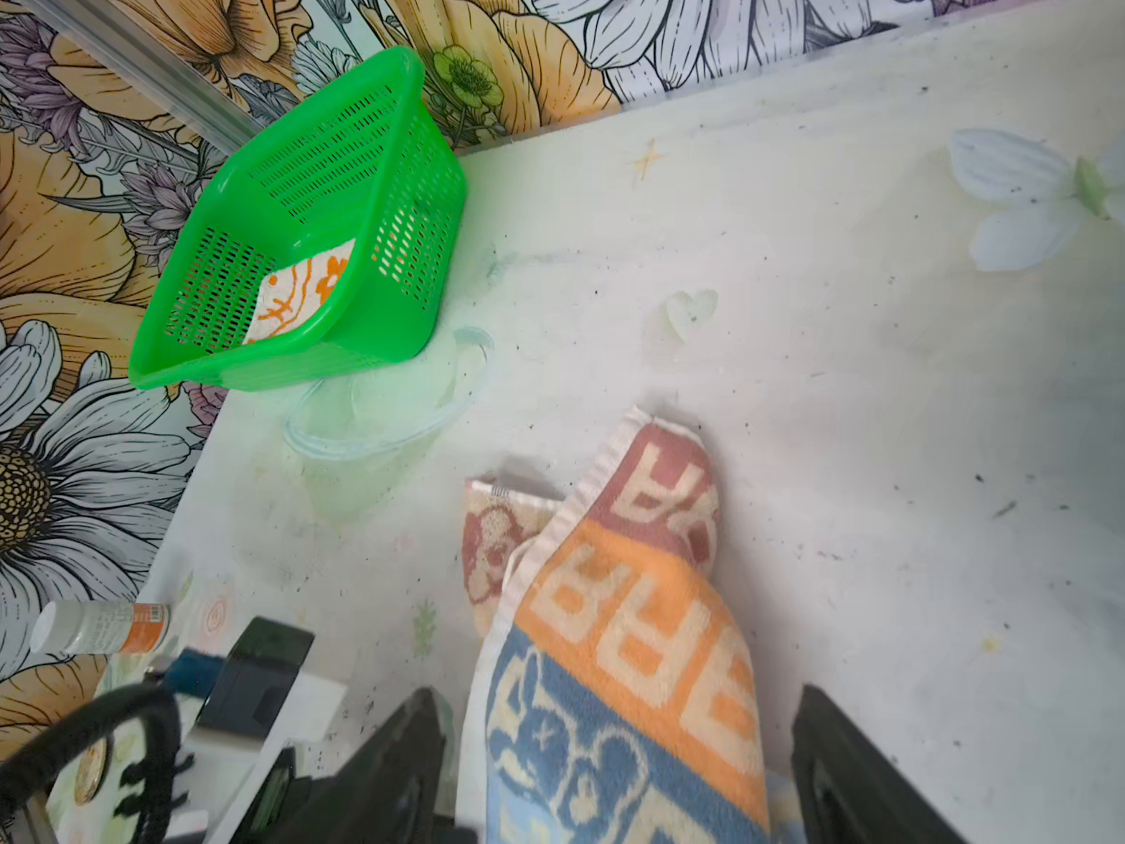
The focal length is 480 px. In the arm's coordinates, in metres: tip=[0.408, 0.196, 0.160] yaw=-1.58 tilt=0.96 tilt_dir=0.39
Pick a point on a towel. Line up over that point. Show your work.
Towel: at (612, 746)
Going straight down, the gripper lands at: (750, 681)
Gap right in the picture ≈ -0.047 m
Gap up in the picture ≈ -0.019 m
Picture right, in the arm's axes = (cos(yaw), sin(yaw)) = (cos(-1.58), sin(-1.58)) = (-0.009, -1.000)
Picture up, in the arm's axes = (-sin(yaw), cos(yaw)) = (1.000, -0.009)
Move = gap right × picture right + gap up × picture up = -0.047 × (-0.009, -1.000) + (-0.019) × (1.000, -0.009) = (-0.019, 0.047) m
Goal = tip + move = (0.408, 0.196) + (-0.019, 0.047) = (0.389, 0.243) m
Distance to move = √((-0.019)² + 0.047²) = 0.051 m
Lined up to begin with (within 0.02 m)? 0.051 ≥ 0.02, so no
